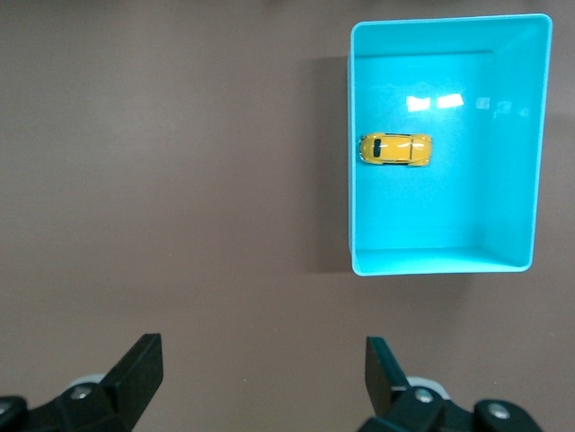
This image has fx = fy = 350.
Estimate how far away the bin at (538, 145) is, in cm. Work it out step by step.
Physical span ≈ 31.6 cm
Opposite edges: (450, 19), (450, 273)
Span in pixels = 273 - 19 = 254 px
Depth = focal length · physical span / span in pixels = 350 · 31.6 / 254 = 43.5 cm
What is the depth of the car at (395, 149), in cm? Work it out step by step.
Physical span ≈ 4.3 cm
Opposite edges: (395, 163), (396, 134)
Span in pixels = √((396 - 395)² + (163 - 134)²) = 29 px
Depth = focal length · physical span / span in pixels = 350 · 4.3 / 29 = 51.9 cm
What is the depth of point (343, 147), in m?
0.543
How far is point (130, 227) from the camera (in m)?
0.571
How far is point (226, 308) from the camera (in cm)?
58.9
